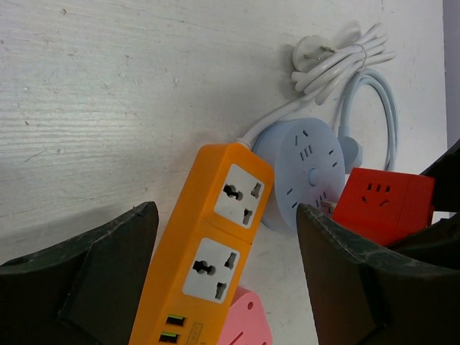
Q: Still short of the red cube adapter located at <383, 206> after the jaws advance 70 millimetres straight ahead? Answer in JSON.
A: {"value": false}
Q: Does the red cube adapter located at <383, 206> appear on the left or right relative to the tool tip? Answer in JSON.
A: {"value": "right"}
